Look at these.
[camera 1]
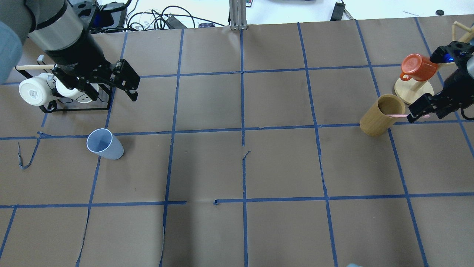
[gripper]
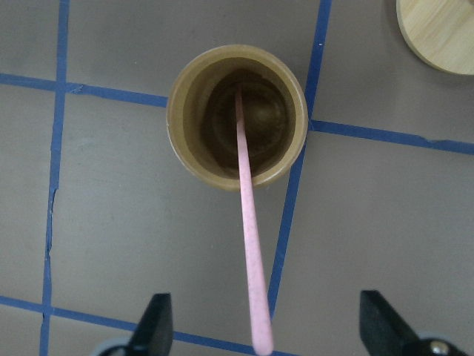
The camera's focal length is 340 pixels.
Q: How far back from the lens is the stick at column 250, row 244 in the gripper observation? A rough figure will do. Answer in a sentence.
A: Looking through the camera, the stick at column 250, row 244 in the gripper observation is about 16cm away.
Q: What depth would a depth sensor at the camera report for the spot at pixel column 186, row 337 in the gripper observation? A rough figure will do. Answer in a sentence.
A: Along the camera's viewing axis, the spot at pixel column 186, row 337 in the gripper observation is 37cm out.
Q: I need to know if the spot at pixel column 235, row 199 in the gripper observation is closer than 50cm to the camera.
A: Yes.
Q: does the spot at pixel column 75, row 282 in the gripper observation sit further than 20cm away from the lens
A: Yes.
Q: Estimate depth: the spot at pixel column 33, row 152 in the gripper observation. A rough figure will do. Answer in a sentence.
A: The spot at pixel column 33, row 152 in the gripper observation has a depth from the camera of 35cm.
